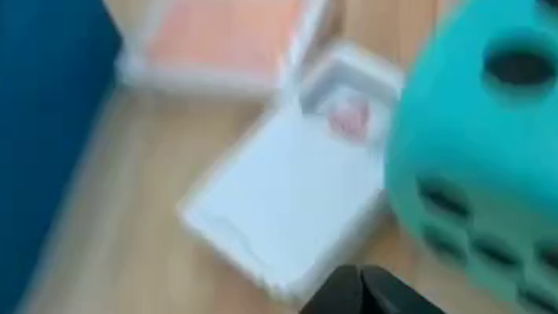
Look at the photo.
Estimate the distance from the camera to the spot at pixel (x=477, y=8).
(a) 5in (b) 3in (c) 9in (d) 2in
(a)
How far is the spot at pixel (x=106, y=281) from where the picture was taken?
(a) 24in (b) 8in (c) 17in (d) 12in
(b)
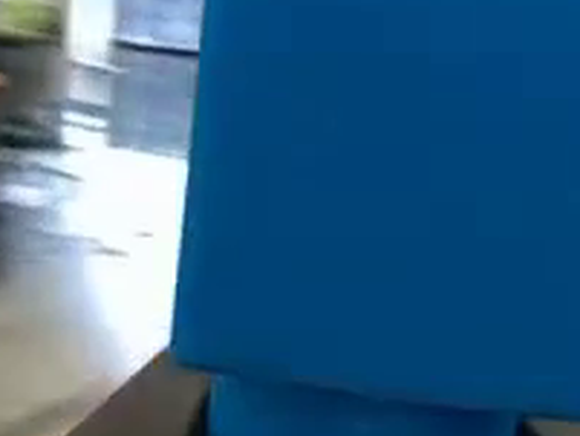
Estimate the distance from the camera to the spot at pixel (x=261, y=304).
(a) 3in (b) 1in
(a)
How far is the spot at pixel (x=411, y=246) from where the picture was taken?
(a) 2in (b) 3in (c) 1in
(b)
